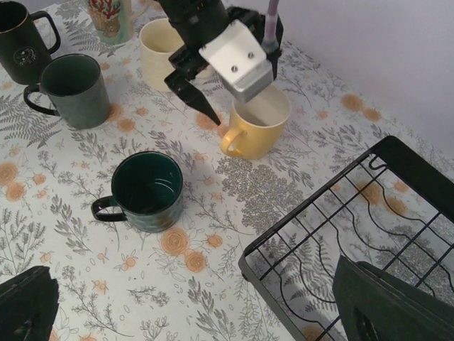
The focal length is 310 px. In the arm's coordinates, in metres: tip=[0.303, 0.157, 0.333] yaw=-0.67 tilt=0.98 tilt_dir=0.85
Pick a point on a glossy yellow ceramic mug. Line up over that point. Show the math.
Glossy yellow ceramic mug: at (259, 116)
Where the gripper would land: (188, 334)
Gap right in the picture ≈ 0.104 m
Gap up in the picture ≈ 0.293 m
Picture right, in the arm's axes = (cos(yaw), sin(yaw)) = (cos(-0.67), sin(-0.67)) = (0.784, -0.621)
Picture up, in the arm's axes = (-sin(yaw), cos(yaw)) = (0.621, 0.784)
Move = gap right · picture right + gap up · picture up = 0.104 · (0.784, -0.621) + 0.293 · (0.621, 0.784) = (0.263, 0.165) m
New position = tip + move = (0.303, 0.157) + (0.263, 0.165) = (0.566, 0.322) m
Length of the move = √(0.263² + 0.165²) = 0.310 m
Lined up before the move (within 0.02 m)? 0.310 ≥ 0.02, so no
